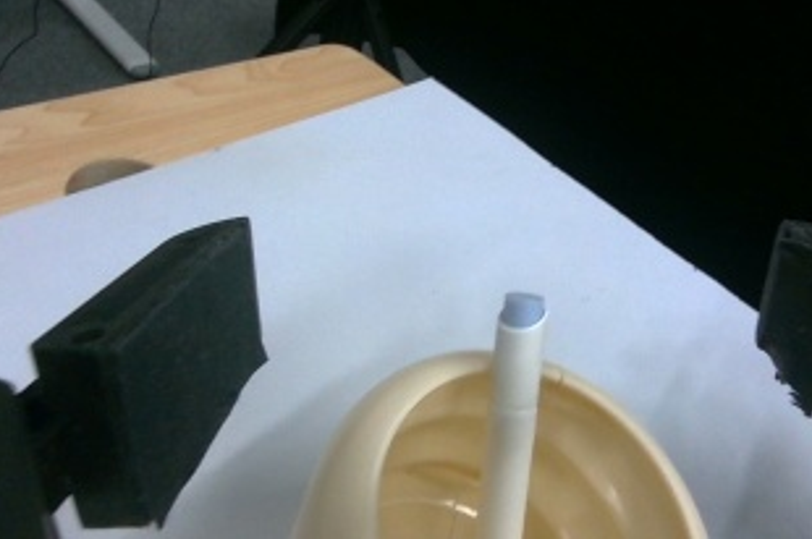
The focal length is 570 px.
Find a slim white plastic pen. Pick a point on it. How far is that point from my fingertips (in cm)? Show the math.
Where the fingertips would meet: at (504, 263), depth ~ 11.4 cm
Slim white plastic pen: at (519, 336), depth ~ 14.2 cm
Ahead = object depth - fingertip depth = 14.2 - 11.4 = 2.8 cm
Right of the fingertips ~ 0.6 cm
Down from the fingertips ~ 2.0 cm
Total distance = sqrt(ahead**2 + right**2 + down**2) = sqrt(2.8**2 + 0.6**2 + 2.0**2) = 3.5 cm
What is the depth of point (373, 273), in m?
0.297
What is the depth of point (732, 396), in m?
0.321
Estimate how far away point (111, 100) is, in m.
0.354
